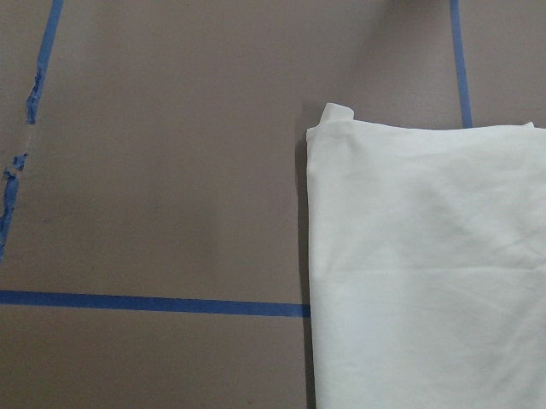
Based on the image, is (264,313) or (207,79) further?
(207,79)

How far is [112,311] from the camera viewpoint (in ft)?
0.976

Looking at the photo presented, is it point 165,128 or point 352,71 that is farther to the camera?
point 352,71

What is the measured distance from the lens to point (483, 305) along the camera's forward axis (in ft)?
1.070

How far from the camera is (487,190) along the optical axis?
14.19 inches

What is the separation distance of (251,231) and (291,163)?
0.233 ft

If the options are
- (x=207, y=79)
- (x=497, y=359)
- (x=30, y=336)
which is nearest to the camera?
(x=30, y=336)

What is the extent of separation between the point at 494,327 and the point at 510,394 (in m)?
0.050

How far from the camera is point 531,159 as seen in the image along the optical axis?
375 mm

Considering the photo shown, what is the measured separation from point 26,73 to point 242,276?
10.25 inches

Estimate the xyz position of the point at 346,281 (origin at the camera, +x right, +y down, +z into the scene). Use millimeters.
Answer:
(59, 60, 318)

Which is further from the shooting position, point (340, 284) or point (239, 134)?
point (239, 134)

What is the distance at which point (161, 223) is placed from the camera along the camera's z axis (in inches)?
12.62

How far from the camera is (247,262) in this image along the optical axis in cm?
31.8

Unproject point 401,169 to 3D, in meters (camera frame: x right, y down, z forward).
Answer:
(0.115, -0.034, 0.358)

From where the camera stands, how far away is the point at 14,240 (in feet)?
1.002

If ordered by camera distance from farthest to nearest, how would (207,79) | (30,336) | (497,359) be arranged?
(207,79) → (497,359) → (30,336)

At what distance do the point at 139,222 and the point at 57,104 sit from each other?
0.131m

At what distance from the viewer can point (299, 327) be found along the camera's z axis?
30.7 cm

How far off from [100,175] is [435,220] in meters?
0.288

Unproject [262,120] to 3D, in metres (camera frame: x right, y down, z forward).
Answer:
(-0.010, -0.078, 0.357)

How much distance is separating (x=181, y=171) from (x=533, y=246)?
313 millimetres

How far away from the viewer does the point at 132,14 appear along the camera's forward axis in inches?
14.78
